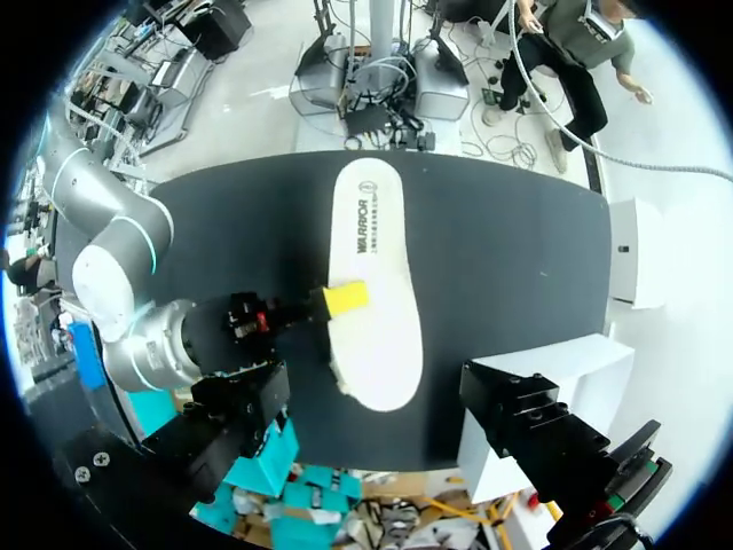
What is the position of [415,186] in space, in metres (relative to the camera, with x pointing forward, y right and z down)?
(0.386, 0.071, -0.163)

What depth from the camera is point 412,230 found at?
394 millimetres

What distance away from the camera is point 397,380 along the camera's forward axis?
0.713 ft

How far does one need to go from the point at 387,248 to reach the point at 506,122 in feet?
4.86

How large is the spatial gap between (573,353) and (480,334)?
21.9 centimetres

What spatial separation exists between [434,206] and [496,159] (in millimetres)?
1054

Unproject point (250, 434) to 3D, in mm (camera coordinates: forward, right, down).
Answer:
(64, -43, 53)

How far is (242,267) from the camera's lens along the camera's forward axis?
408 mm

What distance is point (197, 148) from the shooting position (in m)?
1.07

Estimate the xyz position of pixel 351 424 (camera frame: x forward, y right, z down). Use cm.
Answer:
(43.8, -4.7, 29.4)

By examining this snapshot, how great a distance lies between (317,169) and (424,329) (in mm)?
339

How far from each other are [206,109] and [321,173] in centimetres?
159.9

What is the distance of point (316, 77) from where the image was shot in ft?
2.44

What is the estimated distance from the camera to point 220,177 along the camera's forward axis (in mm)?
391

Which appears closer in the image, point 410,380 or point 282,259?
point 410,380

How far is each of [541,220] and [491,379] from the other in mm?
447

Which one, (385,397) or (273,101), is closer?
(385,397)

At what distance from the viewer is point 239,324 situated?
6.40 inches

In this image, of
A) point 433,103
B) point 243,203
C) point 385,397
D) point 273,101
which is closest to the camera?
point 385,397

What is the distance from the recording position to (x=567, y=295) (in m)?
0.40

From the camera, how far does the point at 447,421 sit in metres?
0.43

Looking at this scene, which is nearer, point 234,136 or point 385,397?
point 385,397

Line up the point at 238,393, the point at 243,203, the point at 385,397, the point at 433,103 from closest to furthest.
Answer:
the point at 238,393 < the point at 385,397 < the point at 243,203 < the point at 433,103
